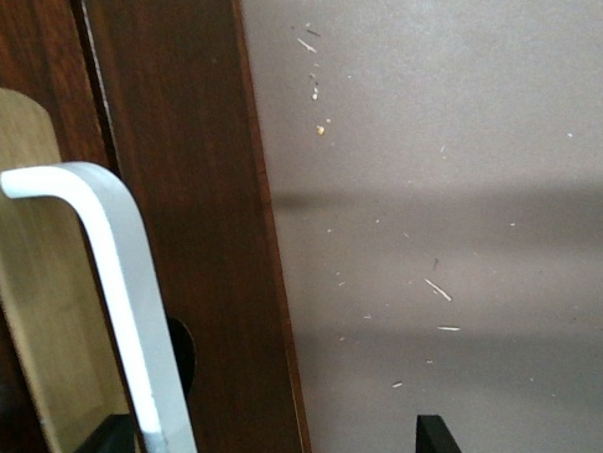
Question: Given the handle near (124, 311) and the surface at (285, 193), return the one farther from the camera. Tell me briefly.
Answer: The farther one is the surface at (285, 193).

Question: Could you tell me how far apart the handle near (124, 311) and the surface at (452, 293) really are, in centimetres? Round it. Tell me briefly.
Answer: roughly 18 cm

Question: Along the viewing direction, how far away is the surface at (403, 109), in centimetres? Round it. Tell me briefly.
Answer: Somewhere near 24 cm.

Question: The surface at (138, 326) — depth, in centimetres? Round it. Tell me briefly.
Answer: Estimated at 12 cm.

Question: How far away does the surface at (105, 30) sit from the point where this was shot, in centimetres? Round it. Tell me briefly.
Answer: It's roughly 17 cm from the lens.

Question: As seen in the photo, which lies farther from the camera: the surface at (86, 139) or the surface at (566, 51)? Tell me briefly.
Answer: The surface at (566, 51) lies farther out.

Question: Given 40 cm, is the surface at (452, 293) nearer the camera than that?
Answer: Yes.

